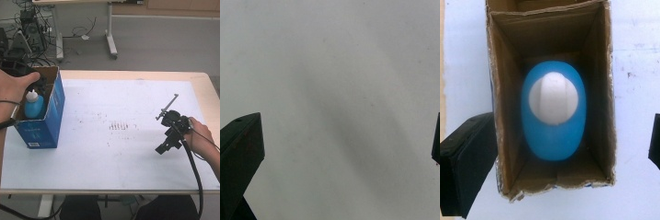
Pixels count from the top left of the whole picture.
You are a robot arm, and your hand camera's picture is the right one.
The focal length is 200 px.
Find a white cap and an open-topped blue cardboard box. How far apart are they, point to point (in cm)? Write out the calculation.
White cap: at (554, 117), depth ≈ 13.2 cm
Open-topped blue cardboard box: at (605, 92), depth ≈ 17.0 cm
Gap across the image ≈ 4.8 cm
Depth gap = 17.0 - 13.2 = 3.8 cm
Total distance = √(gap across the image² + depth gap²) = √(4.8² + 3.8²) = 6.1 cm
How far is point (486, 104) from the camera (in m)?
0.334
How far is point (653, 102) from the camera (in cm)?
32.4
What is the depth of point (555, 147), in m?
0.154
